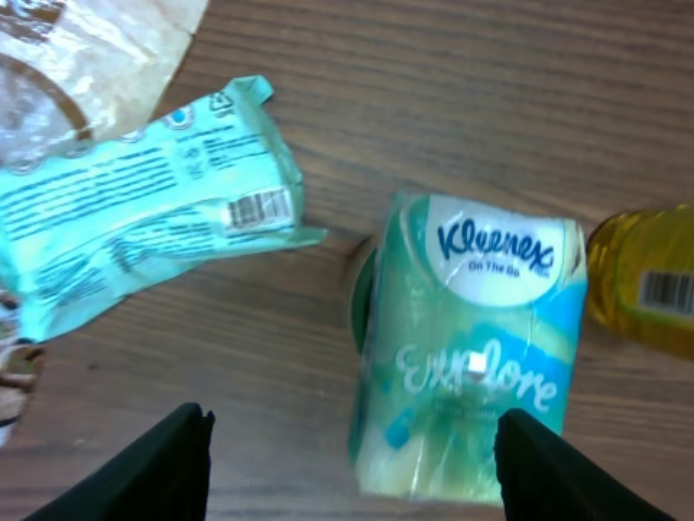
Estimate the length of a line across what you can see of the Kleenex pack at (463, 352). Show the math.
Real size ≈ 5.2 cm
Endpoints: (367, 338), (570, 369)
Size in pixels = √((570 − 367)² + (369 − 338)²) = 205 px
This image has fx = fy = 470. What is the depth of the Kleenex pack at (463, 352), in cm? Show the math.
Depth = focal length × real size ÷ size in pixels = 470 × 5.2 ÷ 205 = 11.9 cm
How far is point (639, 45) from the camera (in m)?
0.233
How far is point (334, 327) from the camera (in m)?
0.222
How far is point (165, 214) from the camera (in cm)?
18.5
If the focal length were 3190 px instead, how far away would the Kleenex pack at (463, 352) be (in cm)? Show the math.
Depth = focal length × real size ÷ size in pixels = 3190 × 5.2 ÷ 205 = 80.9 cm
